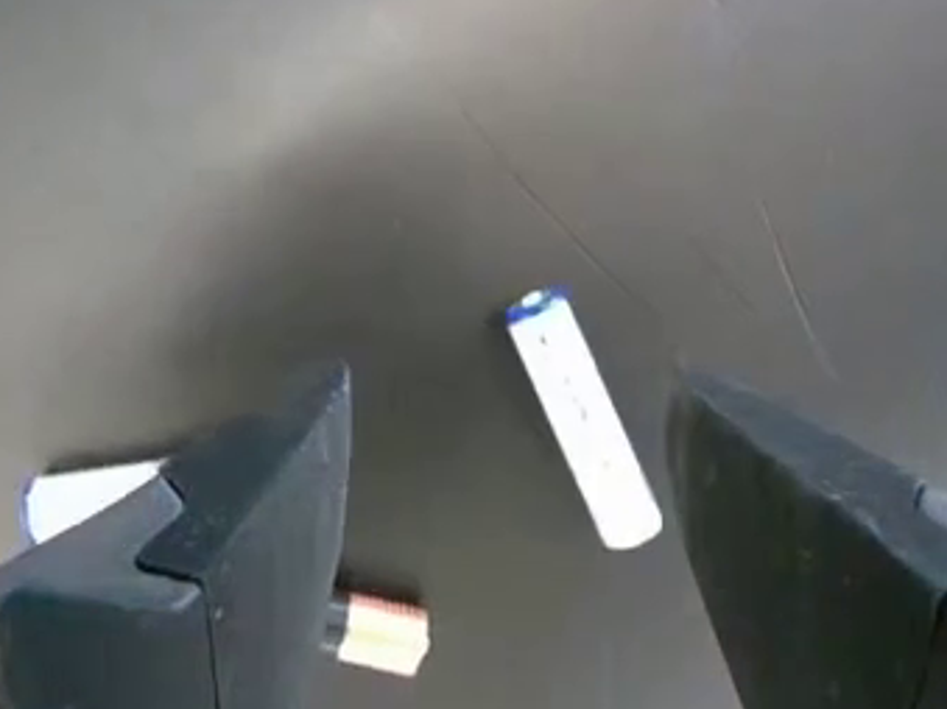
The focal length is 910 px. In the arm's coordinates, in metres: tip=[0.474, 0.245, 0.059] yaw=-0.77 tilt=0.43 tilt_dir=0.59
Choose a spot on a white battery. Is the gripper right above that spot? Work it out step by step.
White battery: pixel (543, 325)
Where the gripper would land: (460, 383)
Error right in the image ≈ 0.014 m
Error up in the image ≈ 0.009 m
Image right, in the arm's axes = (cos(yaw), sin(yaw)) = (cos(-0.77), sin(-0.77)) = (0.718, -0.696)
Image up, in the arm's axes = (-sin(yaw), cos(yaw)) = (0.696, 0.718)
Move = error right · image right + error up · image up = 0.014 · (0.718, -0.696) + 0.009 · (0.696, 0.718) = (0.016, -0.003) m
New position = tip + move = (0.474, 0.245) + (0.016, -0.003) = (0.490, 0.242) m
Distance to move = √(0.016² + (-0.003)²) = 0.016 m
Lined up (within 0.02 m)? 0.016 < 0.02, so yes
